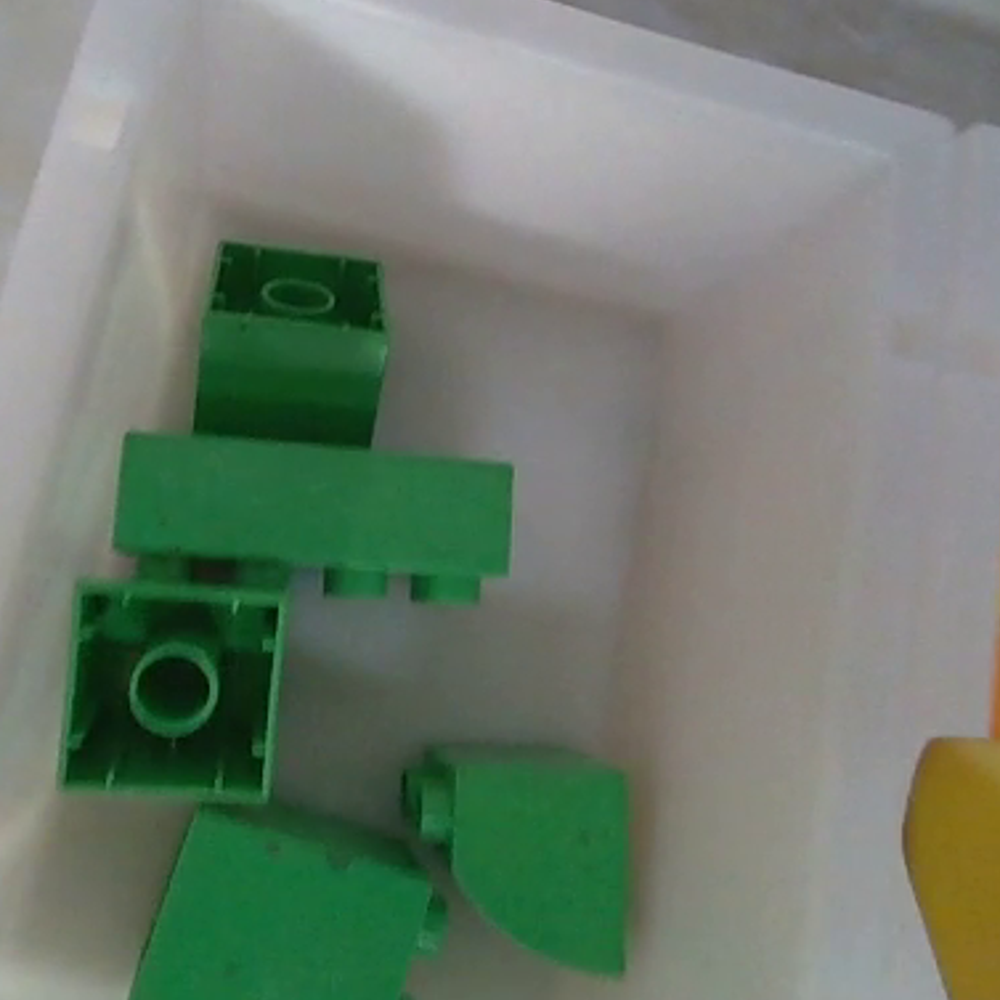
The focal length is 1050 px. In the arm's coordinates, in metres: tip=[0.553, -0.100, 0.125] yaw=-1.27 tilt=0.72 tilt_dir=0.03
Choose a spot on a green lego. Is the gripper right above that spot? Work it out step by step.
Green lego: at (293, 927)
Where the gripper would land: (308, 720)
Error right in the image ≈ -0.005 m
Error up in the image ≈ -0.028 m
Image right, in the arm's axes = (cos(yaw), sin(yaw)) = (cos(-1.27), sin(-1.27)) = (0.296, -0.955)
Image up, in the arm's axes = (-sin(yaw), cos(yaw)) = (0.955, 0.296)
Move = error right · image right + error up · image up = -0.005 · (0.296, -0.955) + (-0.028) · (0.955, 0.296) = (-0.028, -0.004) m
Target = tip + move = (0.553, -0.100) + (-0.028, -0.004) = (0.525, -0.104) m
Distance to move = √((-0.028)² + (-0.004)²) = 0.028 m
Lined up (within 0.02 m)? 0.028 ≥ 0.02, so no
